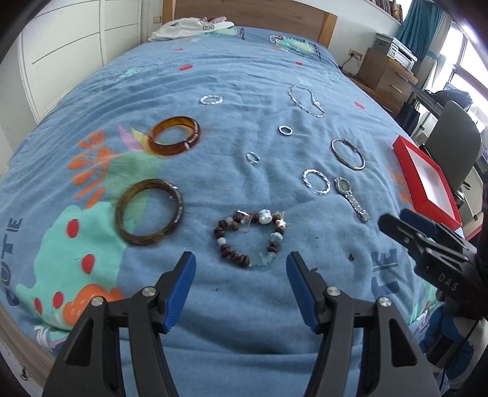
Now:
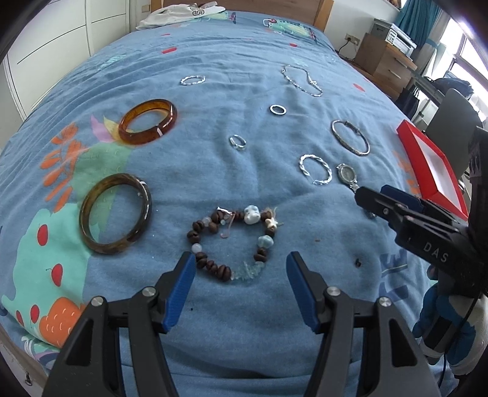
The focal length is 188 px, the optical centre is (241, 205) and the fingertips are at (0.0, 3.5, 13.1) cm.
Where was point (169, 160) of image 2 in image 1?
[196, 170]
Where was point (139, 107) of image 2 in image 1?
[165, 122]
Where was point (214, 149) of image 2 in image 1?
[234, 163]
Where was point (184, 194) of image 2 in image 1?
[210, 198]
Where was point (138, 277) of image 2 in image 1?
[172, 263]
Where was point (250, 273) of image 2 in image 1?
[264, 261]
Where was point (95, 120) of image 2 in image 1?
[123, 130]
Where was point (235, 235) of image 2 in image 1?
[252, 232]
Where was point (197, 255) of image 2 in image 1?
[222, 246]
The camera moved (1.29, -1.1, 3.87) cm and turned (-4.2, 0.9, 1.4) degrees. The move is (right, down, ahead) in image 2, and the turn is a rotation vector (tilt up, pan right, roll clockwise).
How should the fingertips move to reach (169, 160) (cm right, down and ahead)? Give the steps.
In image 1: (196, 170)
Lens distortion: too large to triangulate
Depth ≈ 16.5 cm
Right of the camera ≈ -6.9 cm
Down from the camera ≈ -4.3 cm
From the fingertips = (right, down, depth) - fingertips = (-6.9, -4.3, 16.5) - (0.0, 3.5, 13.1) = (-6.9, -7.8, 3.4) cm
Between the fingers? no
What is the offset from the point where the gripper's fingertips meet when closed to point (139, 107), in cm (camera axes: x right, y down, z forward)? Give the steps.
In image 1: (165, 122)
Lens distortion: too large to triangulate
Depth ≈ 19.1 cm
Right of the camera ≈ -13.2 cm
Down from the camera ≈ -12.6 cm
From the fingertips = (right, down, depth) - fingertips = (-13.2, -12.6, 19.1) - (0.0, 3.5, 13.1) = (-13.2, -16.1, 6.0) cm
Between the fingers? no
